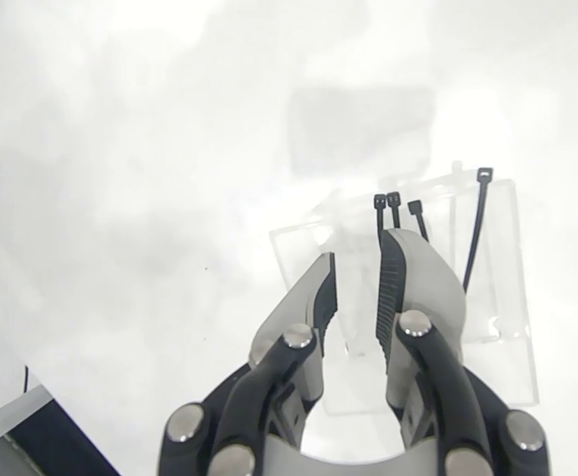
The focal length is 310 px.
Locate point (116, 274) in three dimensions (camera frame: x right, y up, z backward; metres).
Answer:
(-0.105, -0.025, -0.224)

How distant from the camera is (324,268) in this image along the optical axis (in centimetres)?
11.6

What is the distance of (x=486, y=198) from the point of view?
0.13 m

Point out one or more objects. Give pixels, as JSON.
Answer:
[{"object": "tie heads", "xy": [380, 201]}, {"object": "clear plastic holder", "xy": [505, 299]}]

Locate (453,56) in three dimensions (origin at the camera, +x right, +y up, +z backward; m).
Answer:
(0.070, 0.077, -0.123)

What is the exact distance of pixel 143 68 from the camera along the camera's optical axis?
17.9 centimetres

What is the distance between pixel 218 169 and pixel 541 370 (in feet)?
0.66

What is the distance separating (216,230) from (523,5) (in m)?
0.18

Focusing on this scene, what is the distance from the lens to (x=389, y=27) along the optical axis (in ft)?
0.43

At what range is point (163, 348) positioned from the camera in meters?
0.23

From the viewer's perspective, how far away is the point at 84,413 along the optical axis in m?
0.28

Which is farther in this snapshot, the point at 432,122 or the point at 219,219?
the point at 219,219

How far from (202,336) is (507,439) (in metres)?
0.19

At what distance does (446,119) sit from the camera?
0.423 ft

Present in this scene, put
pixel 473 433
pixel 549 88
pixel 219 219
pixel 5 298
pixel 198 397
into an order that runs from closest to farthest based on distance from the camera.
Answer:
pixel 473 433, pixel 549 88, pixel 219 219, pixel 198 397, pixel 5 298

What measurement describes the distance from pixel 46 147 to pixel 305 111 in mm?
156

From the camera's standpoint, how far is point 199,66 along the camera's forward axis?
16.7cm

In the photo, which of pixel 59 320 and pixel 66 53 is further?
pixel 59 320
